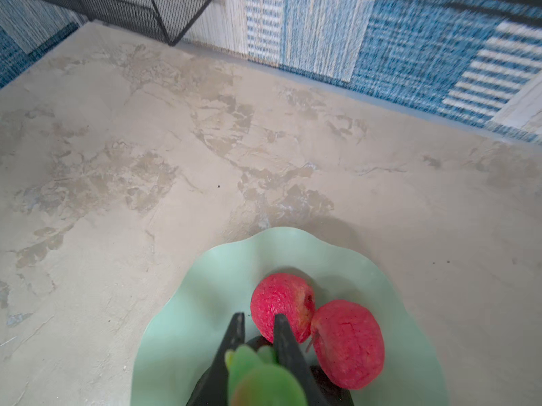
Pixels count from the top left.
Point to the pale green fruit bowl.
205,291
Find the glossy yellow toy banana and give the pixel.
This image doesn't seem to have a glossy yellow toy banana in it.
